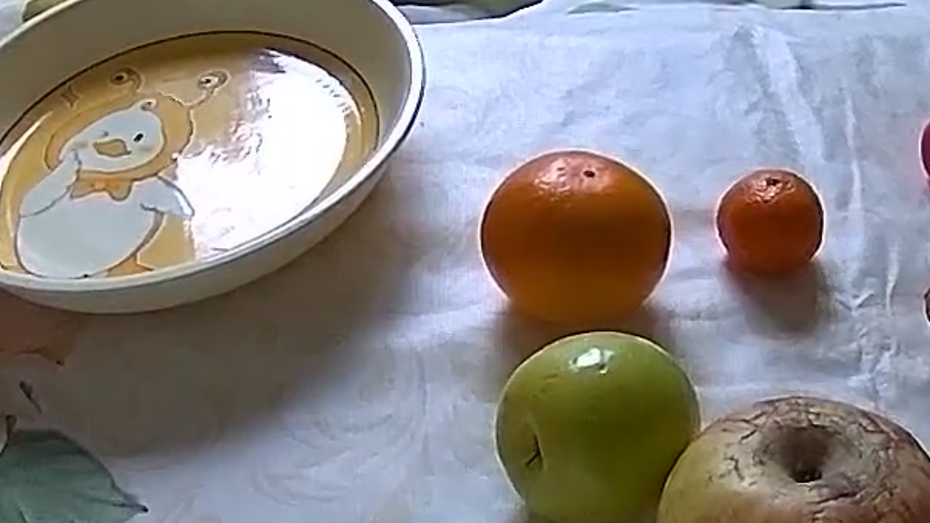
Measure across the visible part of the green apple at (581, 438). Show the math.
Actual size: about 5.4 cm
Edges: (537, 514), (642, 338)
Size in the image = sqrt((642 - 537)^2 + (514 - 338)^2) = 205 px
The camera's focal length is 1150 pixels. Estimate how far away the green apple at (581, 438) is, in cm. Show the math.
Distance from the camera = focal length * actual size / size in the image = 1150 * 5.4 / 205 = 30.3 cm
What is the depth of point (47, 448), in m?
0.342
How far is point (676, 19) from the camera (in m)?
0.485
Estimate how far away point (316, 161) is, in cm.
41.0
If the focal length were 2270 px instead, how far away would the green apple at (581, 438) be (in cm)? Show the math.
Distance from the camera = focal length * actual size / size in the image = 2270 * 5.4 / 205 = 59.8 cm
